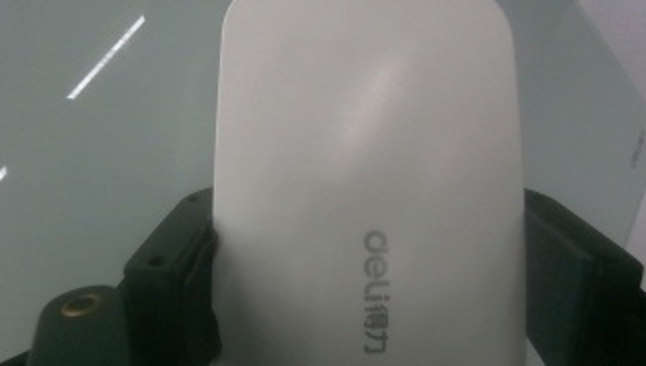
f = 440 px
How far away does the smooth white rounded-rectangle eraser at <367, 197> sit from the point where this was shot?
8.3 centimetres.
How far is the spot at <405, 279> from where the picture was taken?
8.1 centimetres.
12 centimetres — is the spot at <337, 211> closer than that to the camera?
Yes.
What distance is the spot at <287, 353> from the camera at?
8.1 centimetres.
